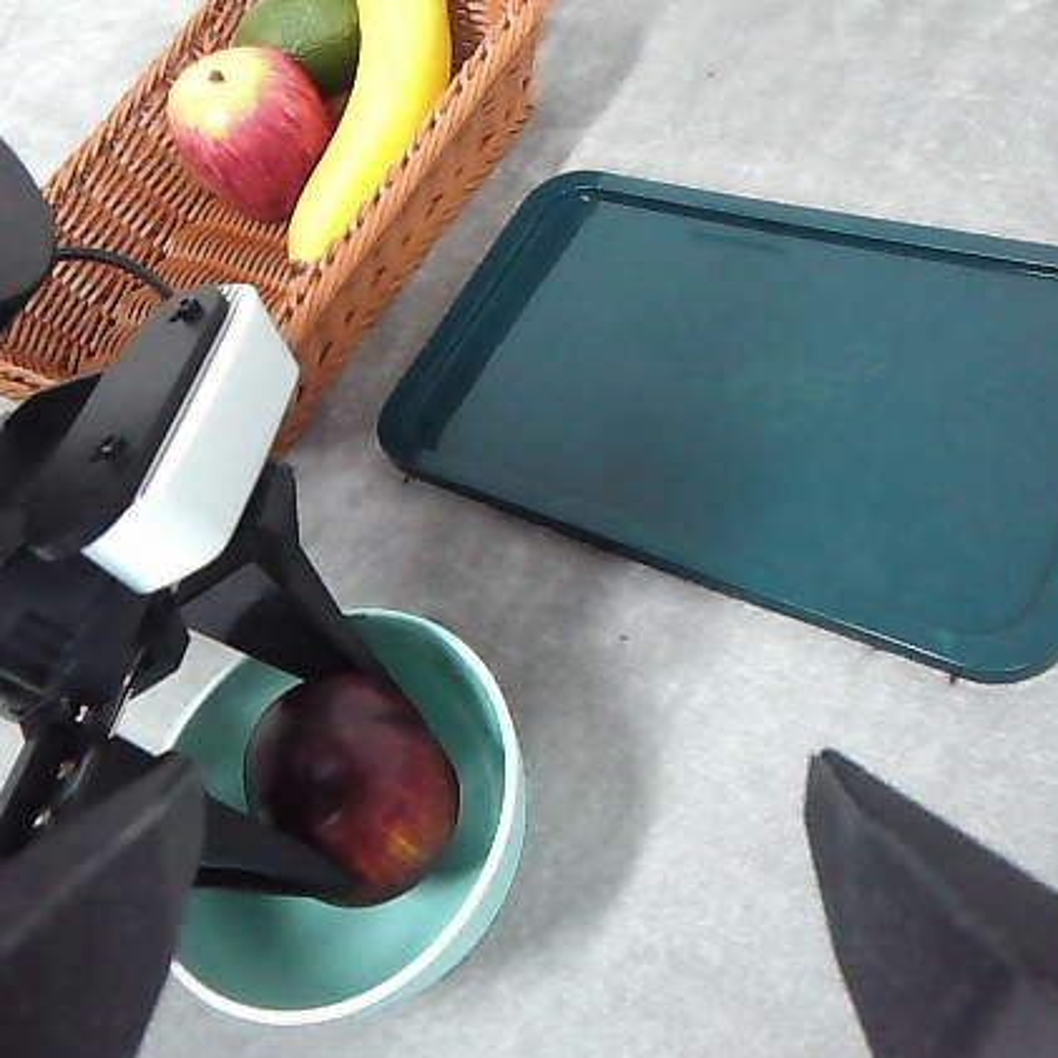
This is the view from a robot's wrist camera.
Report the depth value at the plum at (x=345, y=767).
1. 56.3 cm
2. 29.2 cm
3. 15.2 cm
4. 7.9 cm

2.

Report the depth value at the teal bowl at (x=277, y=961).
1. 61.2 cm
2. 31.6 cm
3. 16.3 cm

2.

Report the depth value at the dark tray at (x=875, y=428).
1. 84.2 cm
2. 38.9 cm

2.

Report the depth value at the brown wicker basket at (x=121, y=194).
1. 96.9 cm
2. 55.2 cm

2.

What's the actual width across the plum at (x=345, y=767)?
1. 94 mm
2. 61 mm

2.

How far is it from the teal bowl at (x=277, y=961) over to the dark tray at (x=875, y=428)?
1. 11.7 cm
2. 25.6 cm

2.

